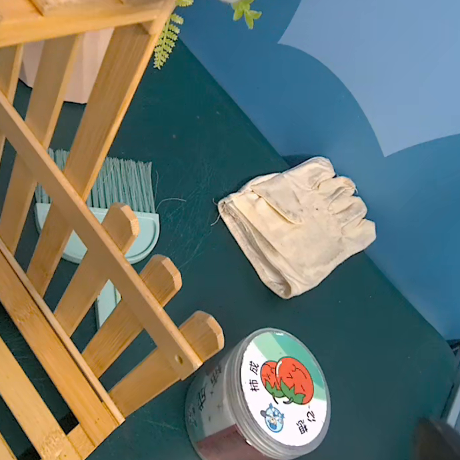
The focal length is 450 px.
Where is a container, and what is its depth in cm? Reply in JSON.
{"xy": [257, 407], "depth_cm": 30.5}
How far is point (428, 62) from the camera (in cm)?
52.0
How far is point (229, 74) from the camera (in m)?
0.680
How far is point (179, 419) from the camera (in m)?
0.360
